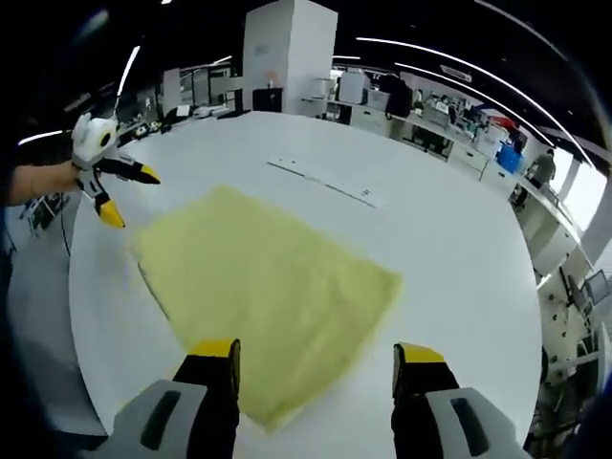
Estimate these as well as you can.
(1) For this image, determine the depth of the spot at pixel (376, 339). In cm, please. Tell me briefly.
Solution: Roughly 19.4 centimeters.
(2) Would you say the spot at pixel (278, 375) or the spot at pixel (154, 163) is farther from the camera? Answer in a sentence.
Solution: It would be the spot at pixel (154, 163).
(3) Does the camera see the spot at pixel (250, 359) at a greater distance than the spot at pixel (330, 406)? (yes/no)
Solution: Yes
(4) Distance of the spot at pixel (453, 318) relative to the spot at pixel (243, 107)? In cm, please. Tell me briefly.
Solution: About 353.5 centimeters apart.
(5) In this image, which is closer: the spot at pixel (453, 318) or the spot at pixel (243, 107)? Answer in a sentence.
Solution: The spot at pixel (453, 318) is nearer.
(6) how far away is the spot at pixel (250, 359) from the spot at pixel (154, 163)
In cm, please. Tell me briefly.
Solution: ~73.4 centimeters
